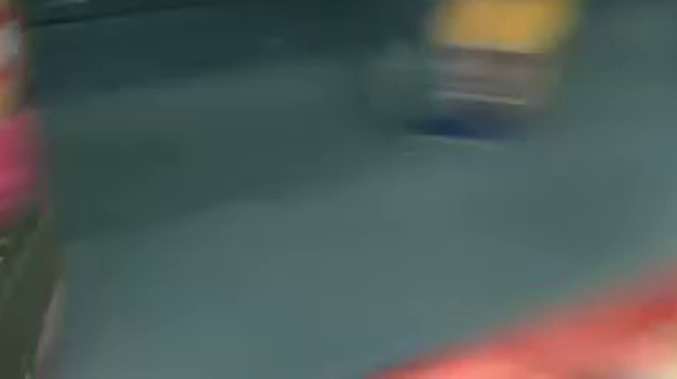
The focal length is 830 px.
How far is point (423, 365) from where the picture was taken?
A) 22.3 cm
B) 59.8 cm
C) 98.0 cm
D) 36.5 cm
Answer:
D)
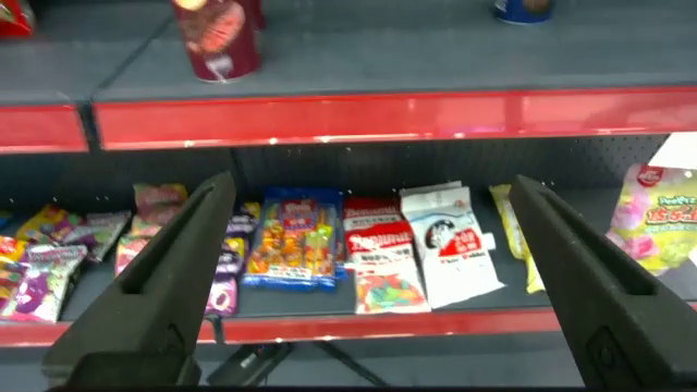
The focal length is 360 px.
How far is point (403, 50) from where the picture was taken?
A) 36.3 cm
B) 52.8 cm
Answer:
A)
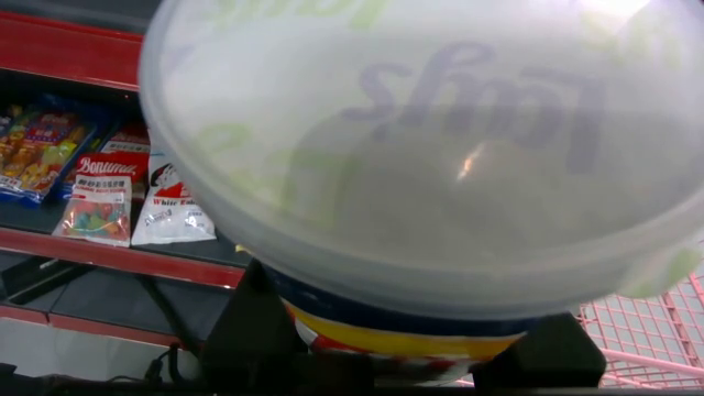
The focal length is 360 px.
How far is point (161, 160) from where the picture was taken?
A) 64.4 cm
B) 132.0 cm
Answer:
A)
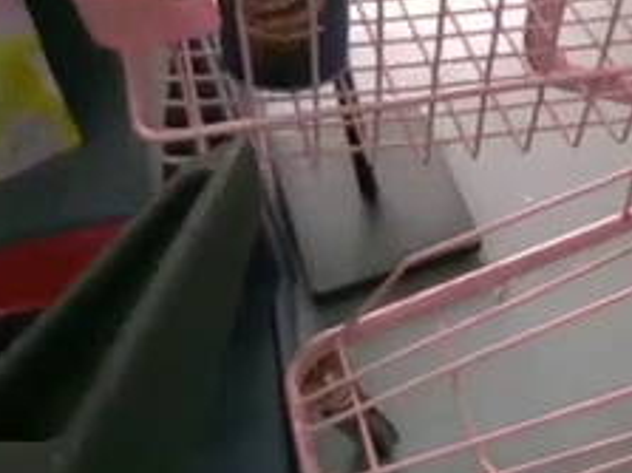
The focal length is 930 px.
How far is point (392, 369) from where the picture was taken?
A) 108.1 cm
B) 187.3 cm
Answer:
A)
